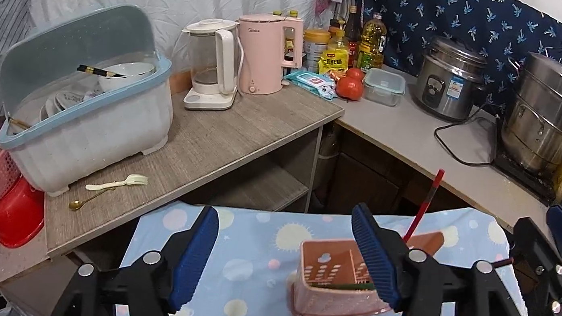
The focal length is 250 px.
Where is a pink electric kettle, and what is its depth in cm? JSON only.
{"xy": [262, 35], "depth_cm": 63.9}
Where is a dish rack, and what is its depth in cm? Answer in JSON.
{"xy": [333, 261], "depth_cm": 28.3}
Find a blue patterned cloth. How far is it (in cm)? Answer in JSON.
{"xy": [418, 5], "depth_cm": 86.0}
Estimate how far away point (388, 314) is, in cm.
29.1
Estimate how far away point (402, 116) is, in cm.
74.2
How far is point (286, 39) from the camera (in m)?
0.714
